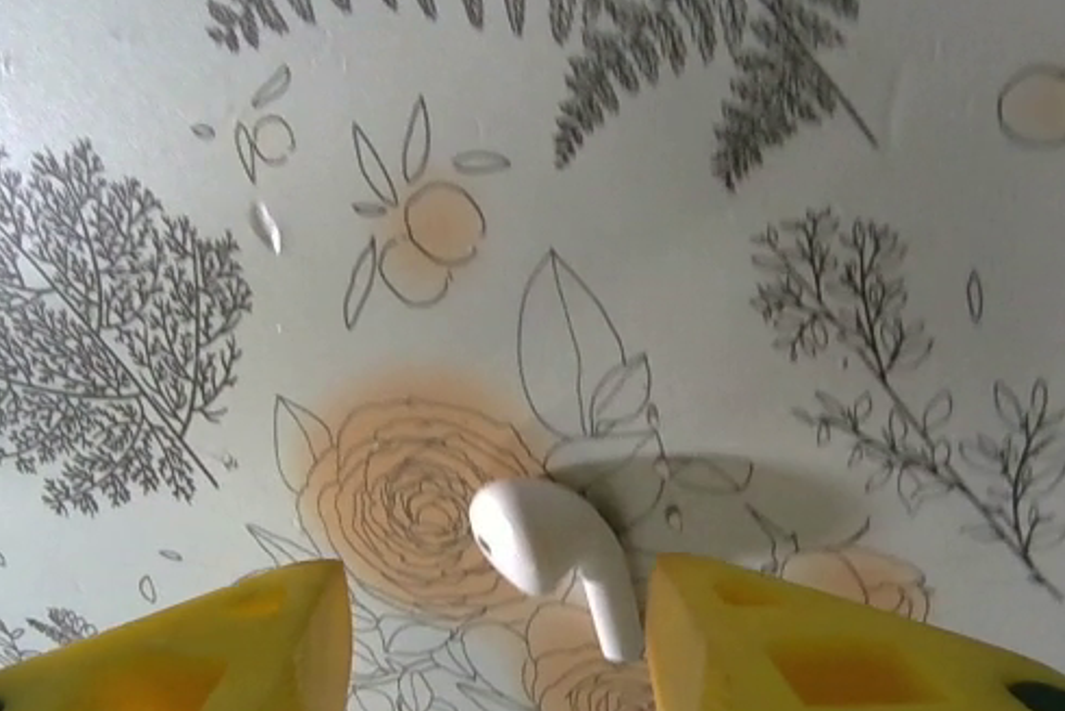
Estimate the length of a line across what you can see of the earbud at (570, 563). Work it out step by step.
Real size ≈ 1.3 cm
Endpoints: (539, 595), (608, 526)
Apparent size = sqrt((608 - 539)^2 + (595 - 526)^2) = 98 px
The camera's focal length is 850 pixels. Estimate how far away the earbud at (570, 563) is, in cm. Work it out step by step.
Depth = focal length * real size / apparent size = 850 * 1.3 / 98 = 11.3 cm
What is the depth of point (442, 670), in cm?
13.3
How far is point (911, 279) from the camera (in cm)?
9.6
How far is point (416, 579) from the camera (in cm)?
12.8
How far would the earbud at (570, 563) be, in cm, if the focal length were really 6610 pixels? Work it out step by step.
Depth = focal length * real size / apparent size = 6610 * 1.3 / 98 = 87.7 cm
